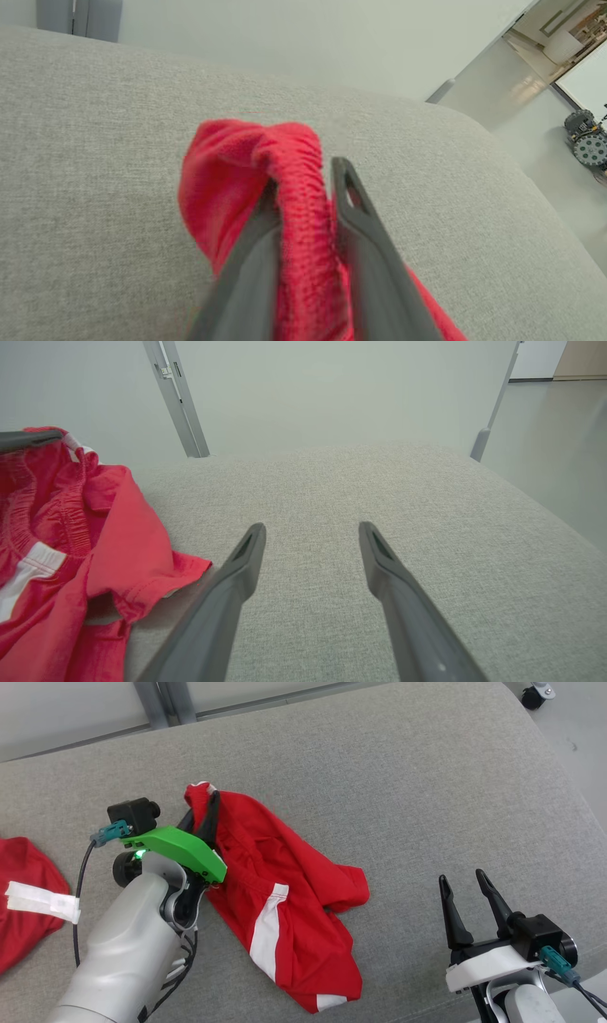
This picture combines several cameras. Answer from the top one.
Prompt: Tell me the distance from the viewpoint to point column 430, row 59. I need it in inches.
Response: 35.6 inches

Prompt: Find the distance between point column 405, row 183 and the camera. I need it in inches.
Response: 11.6 inches

Prompt: closer to camera: point column 550, row 67 or point column 558, row 338?
Response: Point column 558, row 338

Prompt: Tell me how much more distant point column 136, row 70 is than point column 99, row 183. I need it in inches.
Response: 2.8 inches

